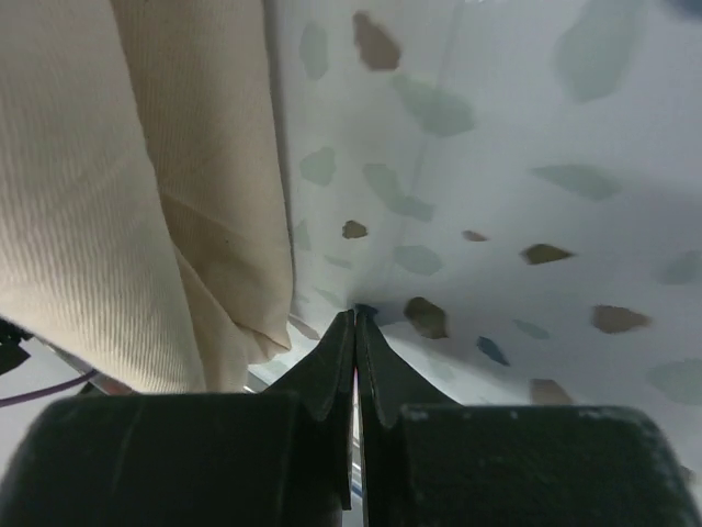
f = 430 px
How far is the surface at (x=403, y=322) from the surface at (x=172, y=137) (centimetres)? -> Roughly 8.3 centimetres
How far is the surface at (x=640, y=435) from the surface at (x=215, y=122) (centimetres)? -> Roughly 9.6 centimetres
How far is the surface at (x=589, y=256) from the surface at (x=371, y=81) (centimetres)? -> Roughly 5.4 centimetres
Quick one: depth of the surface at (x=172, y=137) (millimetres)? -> Roughly 98 millimetres
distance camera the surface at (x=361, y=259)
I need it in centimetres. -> Roughly 12.7 centimetres
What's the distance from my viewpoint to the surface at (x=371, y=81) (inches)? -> Roughly 3.3 inches
